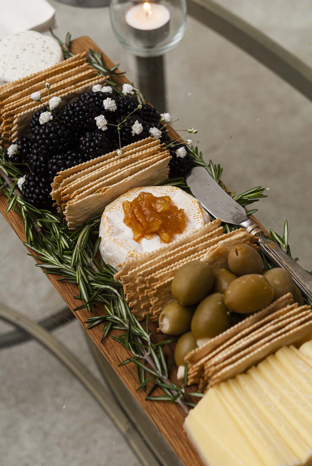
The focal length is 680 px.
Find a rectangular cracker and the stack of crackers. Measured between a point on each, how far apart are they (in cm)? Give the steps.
Rectangular cracker: pixel (238, 329), depth ≈ 41.8 cm
Stack of crackers: pixel (169, 261), depth ≈ 44.7 cm
Difference across the image ≈ 5.9 cm
Depth difference = 44.7 − 41.8 = 2.9 cm
Straight-line distance = √(difference across the image² + depth difference²) = √(5.9² + 2.9²) = 6.6 cm
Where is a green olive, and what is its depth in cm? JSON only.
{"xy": [248, 294], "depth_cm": 41.1}
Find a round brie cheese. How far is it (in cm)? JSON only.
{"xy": [123, 233], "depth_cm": 48.6}
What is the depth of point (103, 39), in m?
0.68
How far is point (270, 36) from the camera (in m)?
0.68
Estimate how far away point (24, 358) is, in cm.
49.1
